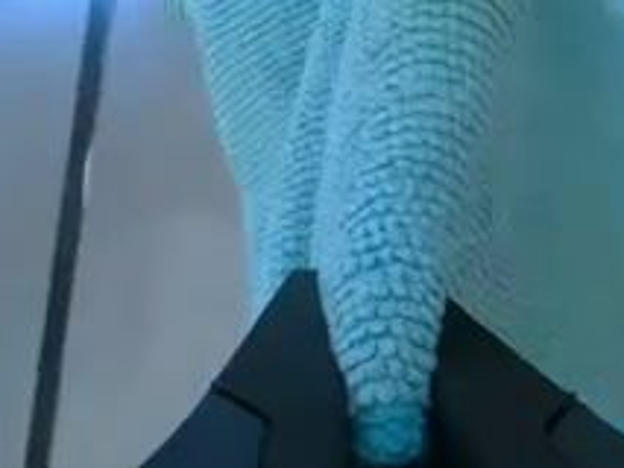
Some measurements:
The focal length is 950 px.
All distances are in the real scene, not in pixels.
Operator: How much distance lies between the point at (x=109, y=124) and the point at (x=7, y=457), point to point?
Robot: 0.69 m
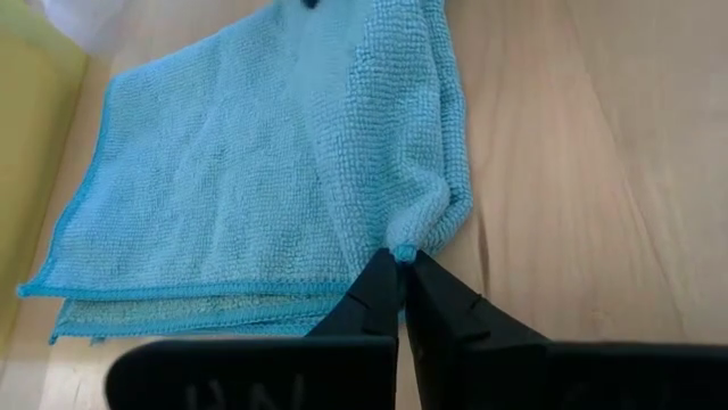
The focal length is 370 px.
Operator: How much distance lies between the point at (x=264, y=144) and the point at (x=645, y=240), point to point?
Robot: 0.14 m
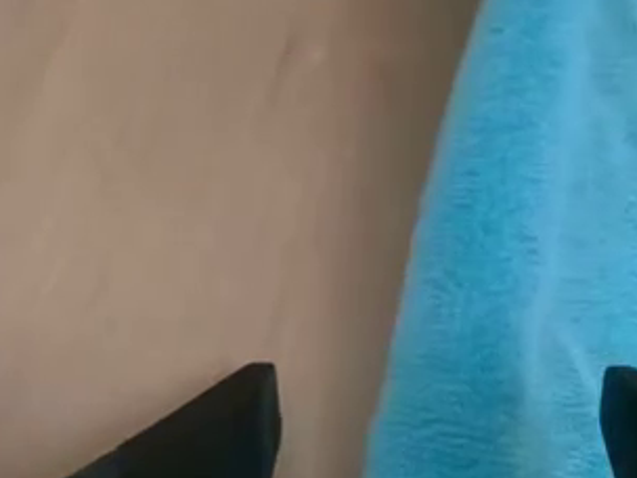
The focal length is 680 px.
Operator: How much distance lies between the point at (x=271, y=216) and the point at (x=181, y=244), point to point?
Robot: 0.02 m
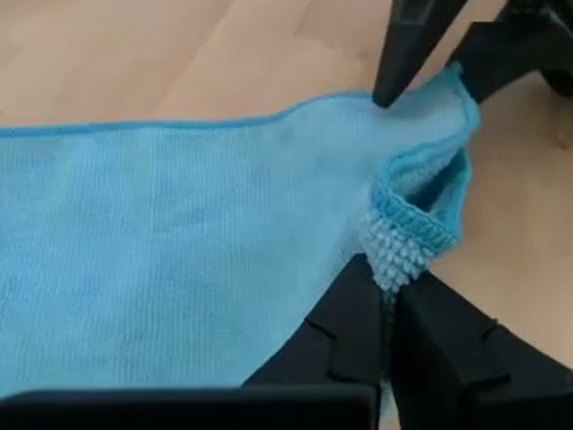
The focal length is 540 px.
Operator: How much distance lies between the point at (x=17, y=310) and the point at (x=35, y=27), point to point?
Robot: 0.19 m
